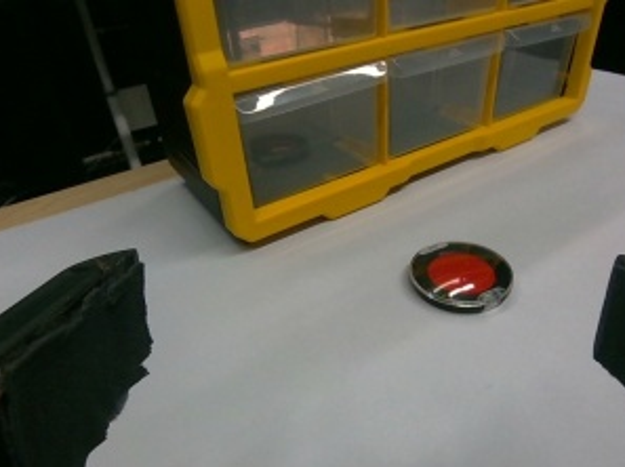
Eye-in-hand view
Query: Across the image, toward the round red-centred disc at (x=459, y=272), which way does the yellow organizer at (x=352, y=91) need to go? Left or right?
Result: Right.
Query: Compared with 30 millimetres, is the round red-centred disc wider?
Result: Yep.
Query: In the displayed image, does the round red-centred disc lie down or up relative to the yellow organizer at (x=352, y=91)?
Result: Down.
